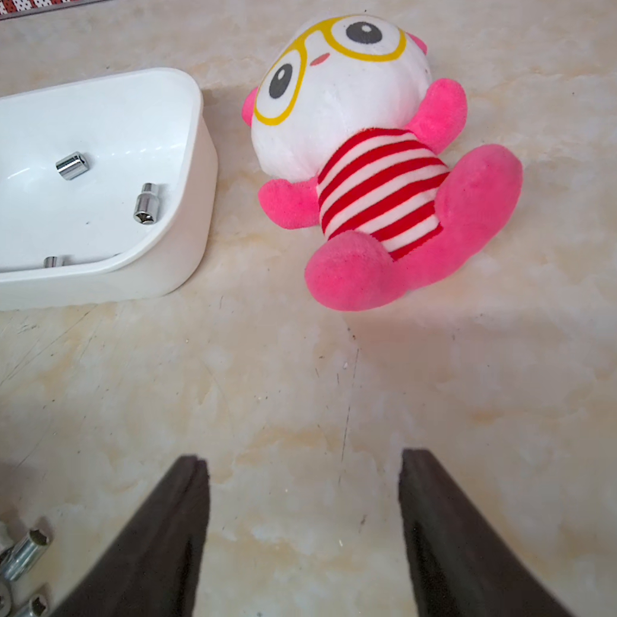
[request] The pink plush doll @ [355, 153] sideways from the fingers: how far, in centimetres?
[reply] 3cm right
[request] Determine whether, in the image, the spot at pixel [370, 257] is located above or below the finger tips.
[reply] above
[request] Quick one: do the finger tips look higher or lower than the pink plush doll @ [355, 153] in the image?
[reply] lower
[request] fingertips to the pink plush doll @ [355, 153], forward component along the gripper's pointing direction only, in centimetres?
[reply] ~16cm
